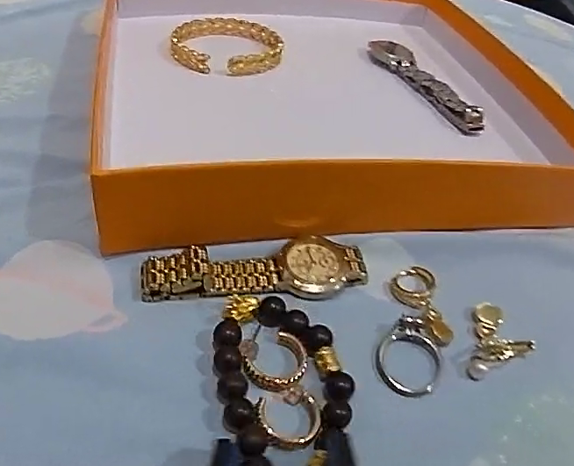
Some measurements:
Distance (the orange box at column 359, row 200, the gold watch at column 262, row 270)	4 cm
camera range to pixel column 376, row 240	18 cm
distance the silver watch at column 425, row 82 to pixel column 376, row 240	12 cm
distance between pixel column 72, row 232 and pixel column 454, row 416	13 cm
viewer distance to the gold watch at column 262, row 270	17 cm
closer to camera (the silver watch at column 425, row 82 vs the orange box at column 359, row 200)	the orange box
